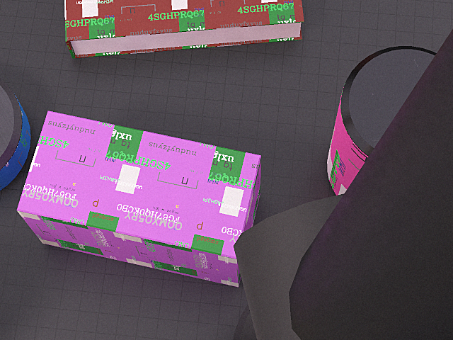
range to the surface at (336, 294)	34 cm.
spatial distance the box @ (141, 197) to the surface at (336, 294)	23 cm.
the box @ (141, 197) z-depth	56 cm.
more distant of the surface at (245, 290) / the surface at (60, 125)	The surface at (60, 125).
